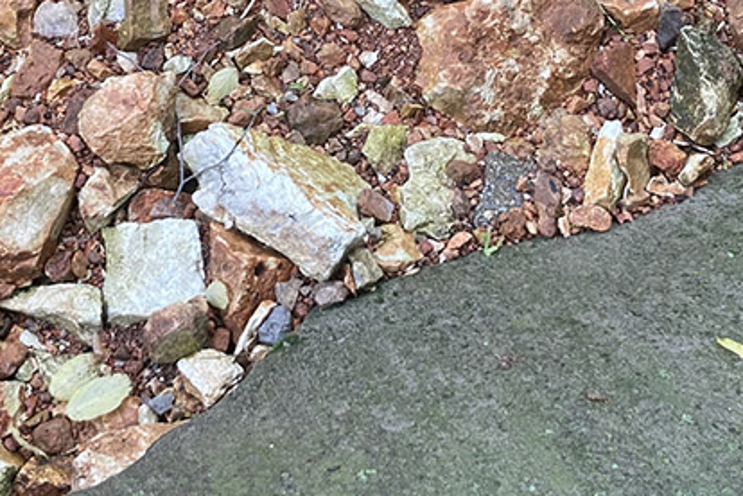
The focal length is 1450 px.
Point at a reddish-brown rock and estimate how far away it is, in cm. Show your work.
Position in the image: (508, 53)
Edge pixels: (422, 90), (602, 11)
Apparent size = √((602 - 422)² + (90 - 11)²) = 197 px
Physical size ≈ 19.1 cm
Depth = focal length × physical size / apparent size = 1450 × 19.1 / 197 = 140.6 cm
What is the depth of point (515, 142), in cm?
139.5
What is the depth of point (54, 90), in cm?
143.9
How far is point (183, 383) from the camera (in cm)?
127.0
